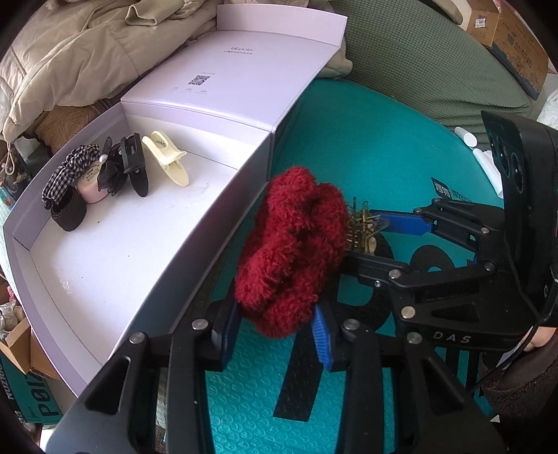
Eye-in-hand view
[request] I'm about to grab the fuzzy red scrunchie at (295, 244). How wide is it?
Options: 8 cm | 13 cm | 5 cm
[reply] 5 cm
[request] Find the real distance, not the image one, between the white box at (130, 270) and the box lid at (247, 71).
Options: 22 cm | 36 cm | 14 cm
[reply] 22 cm
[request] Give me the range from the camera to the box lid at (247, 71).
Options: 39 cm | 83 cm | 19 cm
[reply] 19 cm
